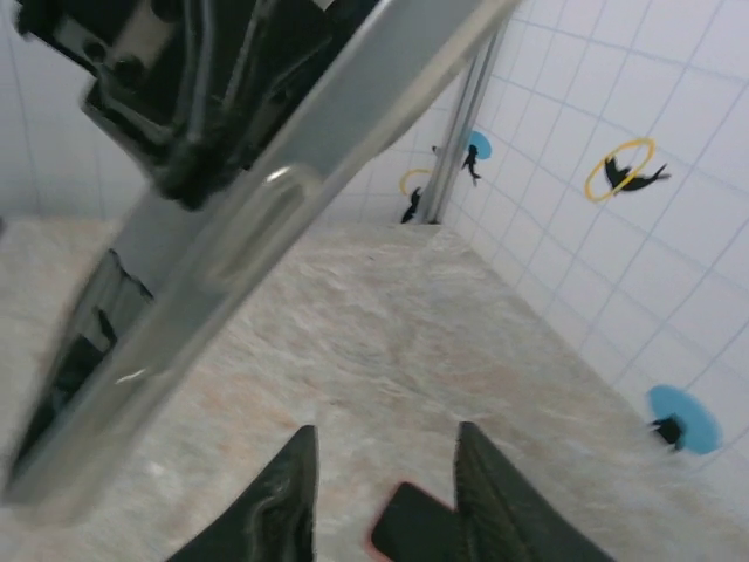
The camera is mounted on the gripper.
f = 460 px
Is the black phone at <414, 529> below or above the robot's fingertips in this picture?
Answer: below
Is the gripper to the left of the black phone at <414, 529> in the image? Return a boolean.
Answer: true
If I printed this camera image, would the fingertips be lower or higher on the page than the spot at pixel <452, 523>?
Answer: higher
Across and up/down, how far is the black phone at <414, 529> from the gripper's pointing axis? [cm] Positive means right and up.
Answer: (2.5, -27.0)
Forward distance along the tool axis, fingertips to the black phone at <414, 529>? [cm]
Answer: 17.4
